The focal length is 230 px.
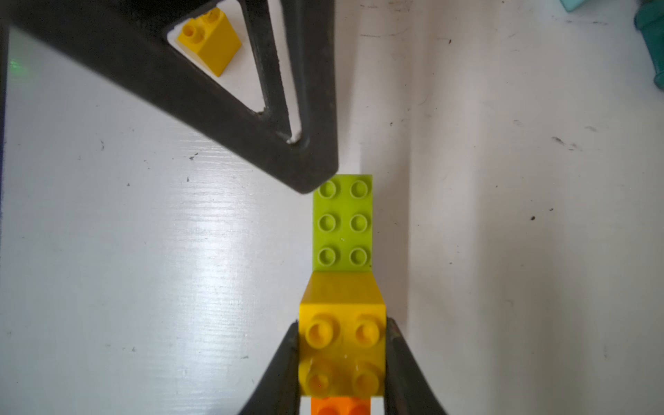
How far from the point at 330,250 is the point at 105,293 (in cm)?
18.2

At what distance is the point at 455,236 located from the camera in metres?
0.188

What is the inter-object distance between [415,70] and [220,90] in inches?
6.86

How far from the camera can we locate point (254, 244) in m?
0.179

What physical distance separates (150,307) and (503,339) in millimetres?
279

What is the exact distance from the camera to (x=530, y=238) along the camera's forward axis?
19.2 cm

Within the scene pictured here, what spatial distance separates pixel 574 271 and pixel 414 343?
0.145 metres

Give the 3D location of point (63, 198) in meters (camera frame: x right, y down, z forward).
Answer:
(-0.200, -0.004, 0.171)

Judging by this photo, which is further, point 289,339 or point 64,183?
point 64,183

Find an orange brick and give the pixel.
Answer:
(341, 405)

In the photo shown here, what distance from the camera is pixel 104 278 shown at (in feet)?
0.568

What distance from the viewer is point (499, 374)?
19.1 centimetres

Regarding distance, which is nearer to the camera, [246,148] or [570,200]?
[246,148]

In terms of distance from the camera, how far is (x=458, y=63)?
18.7cm

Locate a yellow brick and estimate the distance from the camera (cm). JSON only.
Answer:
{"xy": [343, 291], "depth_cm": 9.5}

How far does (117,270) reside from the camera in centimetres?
17.3

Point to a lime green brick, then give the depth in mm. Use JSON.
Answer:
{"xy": [343, 222], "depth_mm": 121}

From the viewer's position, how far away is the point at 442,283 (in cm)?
18.8

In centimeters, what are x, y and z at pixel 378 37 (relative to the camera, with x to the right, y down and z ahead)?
(3.4, -12.3, 18.3)

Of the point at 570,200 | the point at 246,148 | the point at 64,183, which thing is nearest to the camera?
the point at 246,148
